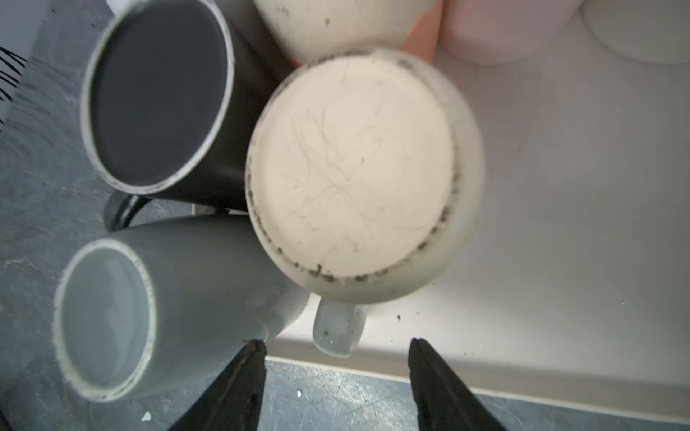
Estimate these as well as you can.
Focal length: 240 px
1. How far away along the pointing direction is the black mug at <180, 84> from the gripper fingertips? Roughly is fine. Spell it out.
Four centimetres
2. lateral/vertical alignment correction for the black mug at <180, 84>
Roughly is fine. Spell it out.
Six centimetres left, nine centimetres up
